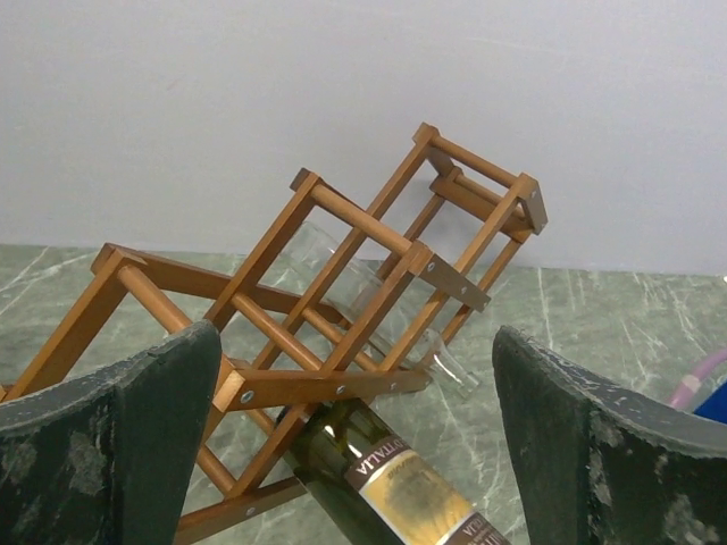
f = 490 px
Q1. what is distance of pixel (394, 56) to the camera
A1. roughly 51.9 centimetres

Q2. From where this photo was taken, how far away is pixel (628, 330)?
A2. roughly 64.9 centimetres

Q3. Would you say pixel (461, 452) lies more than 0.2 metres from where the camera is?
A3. yes

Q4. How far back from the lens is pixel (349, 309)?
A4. roughly 51.2 centimetres

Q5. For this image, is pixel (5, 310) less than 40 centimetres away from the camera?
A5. no

